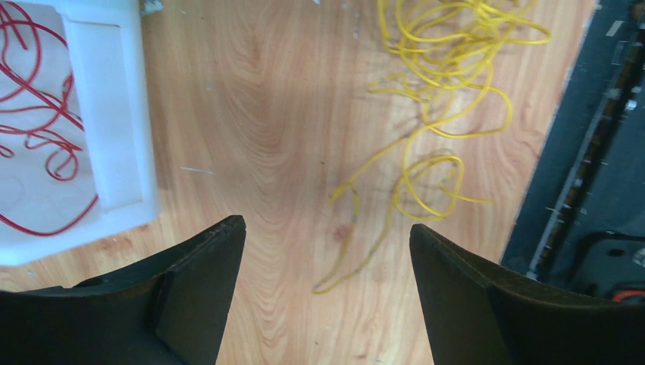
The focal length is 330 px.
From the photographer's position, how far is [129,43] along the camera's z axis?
148mm

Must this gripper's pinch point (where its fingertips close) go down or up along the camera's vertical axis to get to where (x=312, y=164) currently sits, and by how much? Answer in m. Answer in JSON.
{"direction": "up", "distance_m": 0.032}

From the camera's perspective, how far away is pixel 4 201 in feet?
0.568

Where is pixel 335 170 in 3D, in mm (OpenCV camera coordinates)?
(5, -10, 207)

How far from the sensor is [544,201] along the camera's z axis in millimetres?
229

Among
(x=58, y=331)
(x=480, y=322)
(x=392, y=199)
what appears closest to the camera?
(x=58, y=331)

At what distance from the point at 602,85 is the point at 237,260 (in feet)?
0.745

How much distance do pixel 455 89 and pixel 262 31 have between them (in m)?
0.110

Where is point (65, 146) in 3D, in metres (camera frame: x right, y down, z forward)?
(-0.159, -0.024, 0.196)

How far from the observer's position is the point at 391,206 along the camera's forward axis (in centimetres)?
21.8

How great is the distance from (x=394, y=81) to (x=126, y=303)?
0.162 metres

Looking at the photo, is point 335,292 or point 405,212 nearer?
point 405,212

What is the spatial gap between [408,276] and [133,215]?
0.186m

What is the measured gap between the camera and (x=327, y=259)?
0.240 metres

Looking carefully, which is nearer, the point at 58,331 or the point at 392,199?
the point at 58,331

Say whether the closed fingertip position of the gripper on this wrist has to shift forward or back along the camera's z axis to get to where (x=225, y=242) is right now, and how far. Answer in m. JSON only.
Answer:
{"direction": "back", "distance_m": 0.025}

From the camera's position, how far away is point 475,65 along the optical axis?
17.6 centimetres

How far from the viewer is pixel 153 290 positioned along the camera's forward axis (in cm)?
7.3

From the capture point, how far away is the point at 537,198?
0.748 feet

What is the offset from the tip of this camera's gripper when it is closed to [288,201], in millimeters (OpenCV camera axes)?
(-26, -8, 69)

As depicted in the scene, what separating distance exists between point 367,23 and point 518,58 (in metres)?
0.083

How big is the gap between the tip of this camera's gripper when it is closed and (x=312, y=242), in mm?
87

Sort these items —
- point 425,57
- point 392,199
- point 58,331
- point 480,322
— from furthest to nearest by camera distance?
point 392,199
point 425,57
point 480,322
point 58,331

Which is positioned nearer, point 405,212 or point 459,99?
point 459,99

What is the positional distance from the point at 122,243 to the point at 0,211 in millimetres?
82

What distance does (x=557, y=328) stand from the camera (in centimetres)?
5.3

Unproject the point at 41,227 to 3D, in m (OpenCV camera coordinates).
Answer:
(-0.139, 0.020, 0.157)
